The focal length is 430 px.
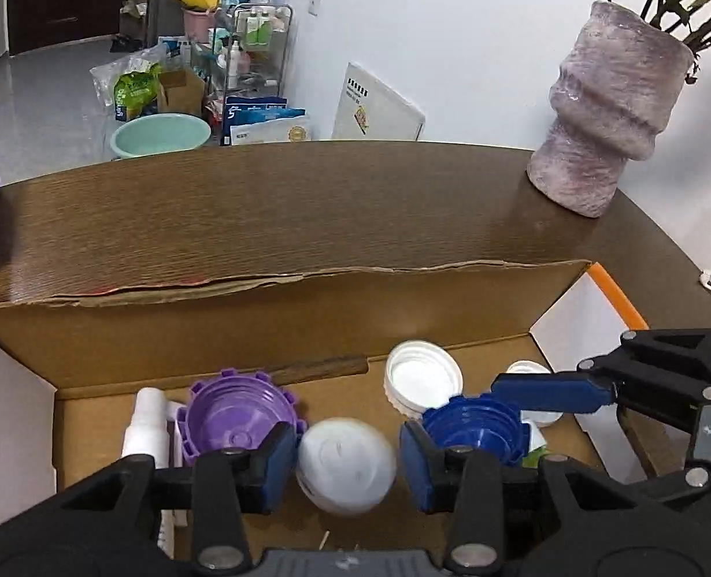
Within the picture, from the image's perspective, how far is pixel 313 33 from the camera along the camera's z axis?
144.0 cm

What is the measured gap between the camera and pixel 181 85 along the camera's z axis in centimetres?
181.1

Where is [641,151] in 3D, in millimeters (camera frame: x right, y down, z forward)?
(306, -154, 374)

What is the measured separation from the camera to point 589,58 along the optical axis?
353 millimetres

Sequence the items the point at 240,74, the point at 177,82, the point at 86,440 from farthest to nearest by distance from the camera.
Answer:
the point at 177,82 > the point at 240,74 > the point at 86,440

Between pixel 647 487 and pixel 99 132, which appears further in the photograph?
pixel 99 132

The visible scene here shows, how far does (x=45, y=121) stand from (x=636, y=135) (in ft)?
8.907

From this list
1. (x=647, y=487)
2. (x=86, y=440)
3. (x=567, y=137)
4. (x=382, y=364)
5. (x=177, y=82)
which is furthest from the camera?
(x=177, y=82)

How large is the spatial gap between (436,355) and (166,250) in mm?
182

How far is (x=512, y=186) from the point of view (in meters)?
0.452

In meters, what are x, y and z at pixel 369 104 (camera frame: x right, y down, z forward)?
(0.042, -0.540, 1.185)

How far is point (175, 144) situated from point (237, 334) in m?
1.682

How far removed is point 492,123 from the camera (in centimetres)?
83.4

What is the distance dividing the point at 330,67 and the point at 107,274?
4.483 feet

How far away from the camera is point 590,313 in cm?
23.5

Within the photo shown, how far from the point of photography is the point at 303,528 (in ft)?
0.534

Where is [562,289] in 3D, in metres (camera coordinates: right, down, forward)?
(0.130, -0.002, 0.251)

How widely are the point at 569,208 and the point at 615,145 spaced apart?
3.87 inches

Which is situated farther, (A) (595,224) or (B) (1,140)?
(B) (1,140)

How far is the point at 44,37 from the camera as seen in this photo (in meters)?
2.813

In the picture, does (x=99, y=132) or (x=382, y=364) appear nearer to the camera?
(x=382, y=364)

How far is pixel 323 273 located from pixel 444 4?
0.998 metres

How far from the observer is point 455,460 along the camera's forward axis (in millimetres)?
101
